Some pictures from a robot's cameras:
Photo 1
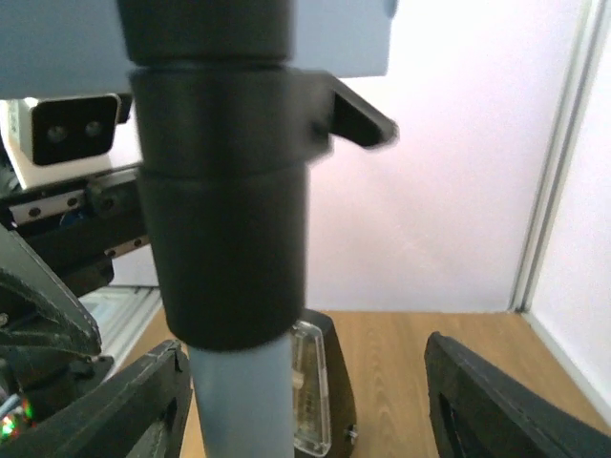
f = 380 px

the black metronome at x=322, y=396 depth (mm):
382
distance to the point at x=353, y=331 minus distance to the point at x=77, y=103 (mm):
483
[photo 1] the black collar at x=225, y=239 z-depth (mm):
68
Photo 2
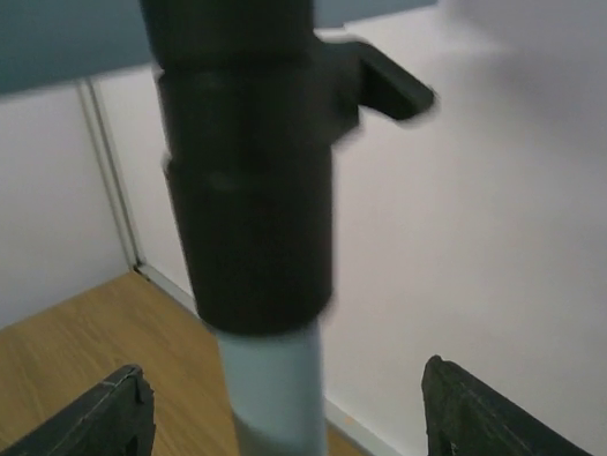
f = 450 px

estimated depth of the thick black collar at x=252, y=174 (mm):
59
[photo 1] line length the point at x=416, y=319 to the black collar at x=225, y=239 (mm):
683
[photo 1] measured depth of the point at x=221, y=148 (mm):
62
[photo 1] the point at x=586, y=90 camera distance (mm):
570
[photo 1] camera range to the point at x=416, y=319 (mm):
693
